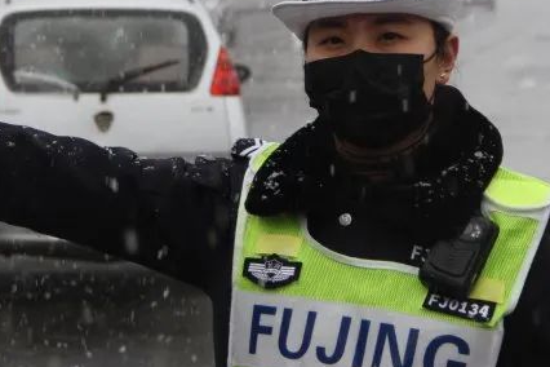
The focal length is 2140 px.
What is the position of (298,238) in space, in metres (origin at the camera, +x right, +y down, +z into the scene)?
(0.03, 0.07, 2.87)

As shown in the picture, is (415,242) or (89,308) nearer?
(415,242)

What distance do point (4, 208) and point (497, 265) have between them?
700 mm

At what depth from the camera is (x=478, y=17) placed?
73.0 meters

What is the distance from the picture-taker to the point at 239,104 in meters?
12.2

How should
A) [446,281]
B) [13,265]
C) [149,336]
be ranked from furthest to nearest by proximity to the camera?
[13,265]
[149,336]
[446,281]

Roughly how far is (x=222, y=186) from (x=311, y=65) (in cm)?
23

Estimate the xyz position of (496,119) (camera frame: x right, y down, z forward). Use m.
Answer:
(2.47, -0.71, 24.02)

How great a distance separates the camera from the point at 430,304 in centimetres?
278

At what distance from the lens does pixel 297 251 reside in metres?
2.86

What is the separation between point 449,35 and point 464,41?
150 ft

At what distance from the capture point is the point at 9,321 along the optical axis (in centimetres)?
1070

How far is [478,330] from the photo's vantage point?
277 centimetres

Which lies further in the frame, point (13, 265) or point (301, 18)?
point (13, 265)

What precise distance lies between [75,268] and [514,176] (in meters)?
9.67

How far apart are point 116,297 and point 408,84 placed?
8.75 metres

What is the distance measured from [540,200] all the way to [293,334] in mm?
373

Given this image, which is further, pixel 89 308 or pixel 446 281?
pixel 89 308

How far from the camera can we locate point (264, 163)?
9.62ft

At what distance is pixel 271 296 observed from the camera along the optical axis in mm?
2862

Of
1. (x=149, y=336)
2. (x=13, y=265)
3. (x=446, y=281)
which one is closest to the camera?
(x=446, y=281)

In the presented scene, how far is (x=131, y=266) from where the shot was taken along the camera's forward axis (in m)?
12.4

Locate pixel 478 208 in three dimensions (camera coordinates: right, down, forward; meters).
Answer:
(0.27, 0.03, 2.85)
